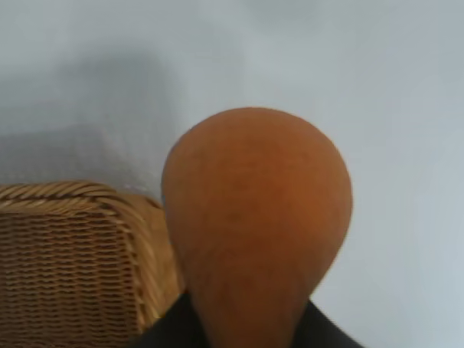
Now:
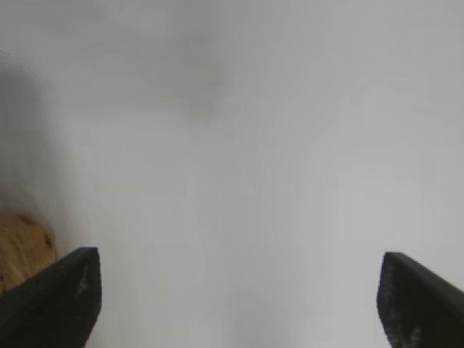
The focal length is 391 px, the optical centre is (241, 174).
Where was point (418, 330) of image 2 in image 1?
on the gripper
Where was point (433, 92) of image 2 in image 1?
out of view
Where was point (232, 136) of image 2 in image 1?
[380, 131]
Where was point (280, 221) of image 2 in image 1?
[431, 231]
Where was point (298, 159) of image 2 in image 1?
[459, 161]
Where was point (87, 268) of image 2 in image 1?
on the gripper
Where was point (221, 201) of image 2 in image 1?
[362, 201]
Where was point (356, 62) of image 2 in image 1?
out of view
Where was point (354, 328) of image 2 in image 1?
out of view
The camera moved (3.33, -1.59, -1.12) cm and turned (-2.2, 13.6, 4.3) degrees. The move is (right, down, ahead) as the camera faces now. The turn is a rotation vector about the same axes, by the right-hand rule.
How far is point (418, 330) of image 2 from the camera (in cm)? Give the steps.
In image 1: it moves with the camera, so can't triangulate
Estimated depth ≈ 10.0 cm
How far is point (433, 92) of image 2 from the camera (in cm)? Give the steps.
In image 1: out of view, so can't triangulate
Estimated depth ≈ 29.0 cm
